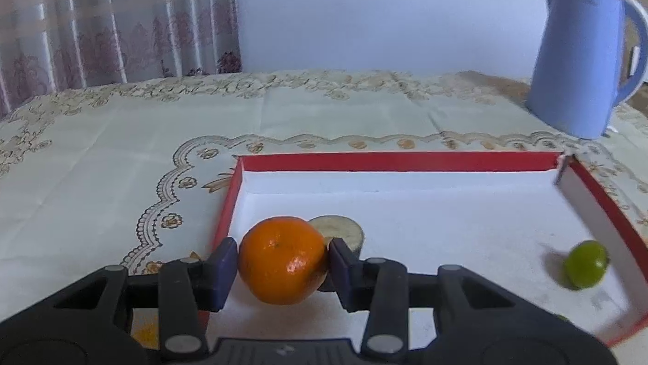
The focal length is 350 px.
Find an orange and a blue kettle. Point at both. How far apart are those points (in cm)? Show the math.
Orange: at (282, 261), depth ~ 13.6 cm
Blue kettle: at (577, 88), depth ~ 35.2 cm
Gap across the image ~ 44.4 cm
Depth gap = 35.2 - 13.6 = 21.6 cm
Straight-line distance = sqrt(gap across the image**2 + depth gap**2) = sqrt(44.4**2 + 21.6**2) = 49.4 cm
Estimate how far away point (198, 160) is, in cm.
33.5
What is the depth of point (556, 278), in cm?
18.1
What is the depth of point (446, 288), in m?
0.08
